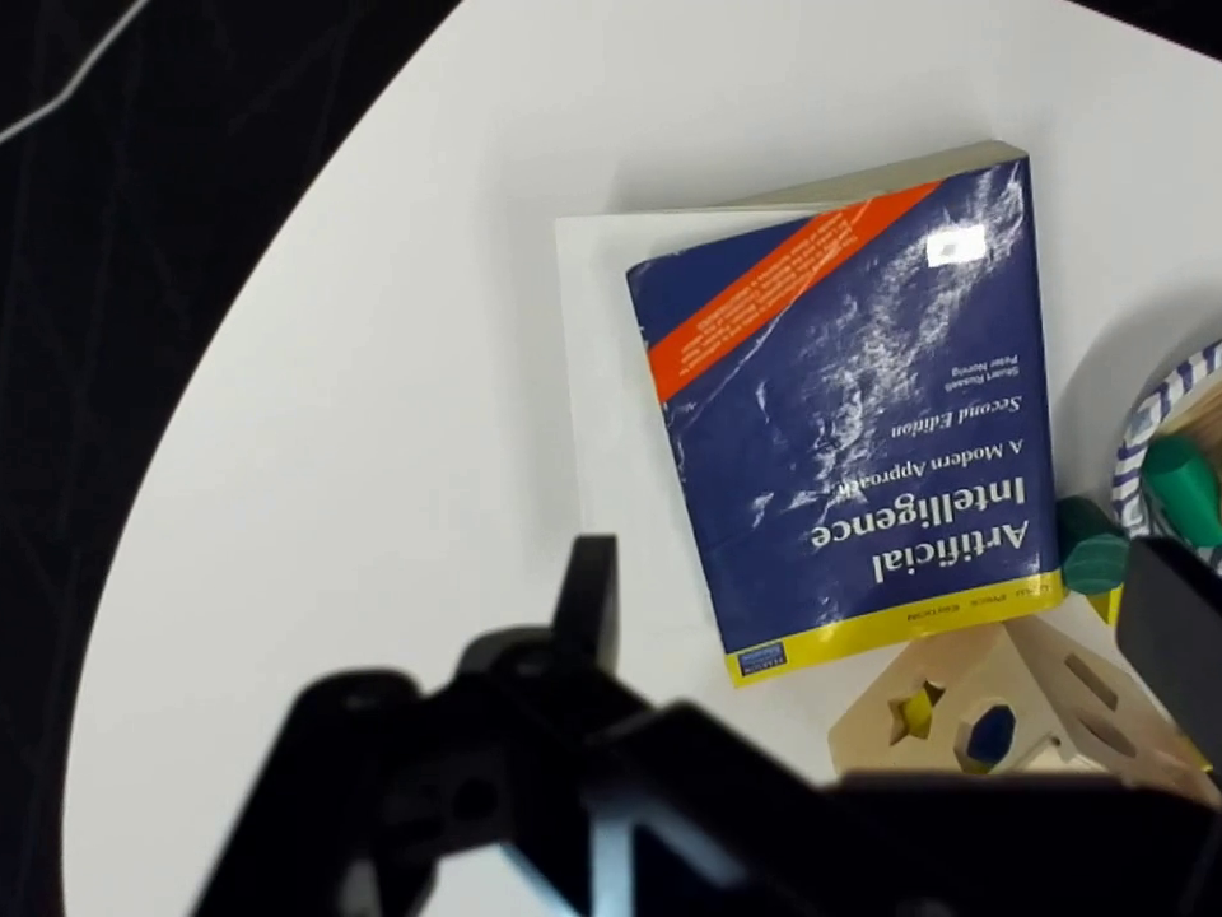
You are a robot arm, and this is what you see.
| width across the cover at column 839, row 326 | 18.2 centimeters. |
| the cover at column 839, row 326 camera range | 42.3 centimeters. |
